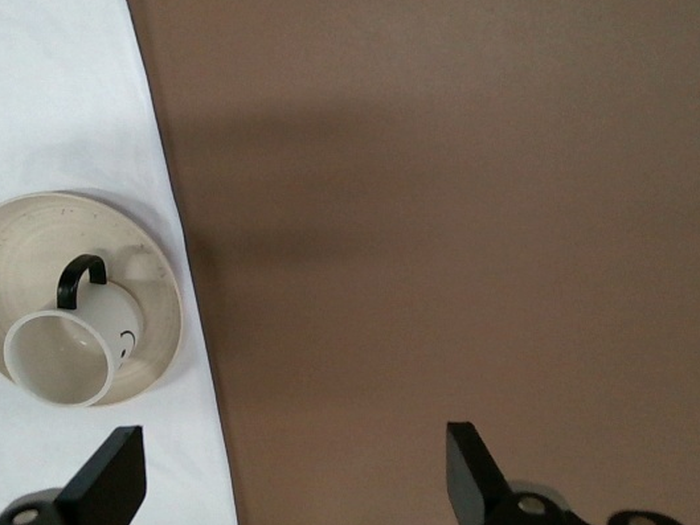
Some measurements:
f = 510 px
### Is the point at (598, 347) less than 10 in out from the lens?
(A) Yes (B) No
B

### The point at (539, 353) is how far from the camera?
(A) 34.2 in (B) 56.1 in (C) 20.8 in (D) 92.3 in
C

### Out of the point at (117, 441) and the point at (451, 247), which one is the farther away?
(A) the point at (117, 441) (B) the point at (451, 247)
B

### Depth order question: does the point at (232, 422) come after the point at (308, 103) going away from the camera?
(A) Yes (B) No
A

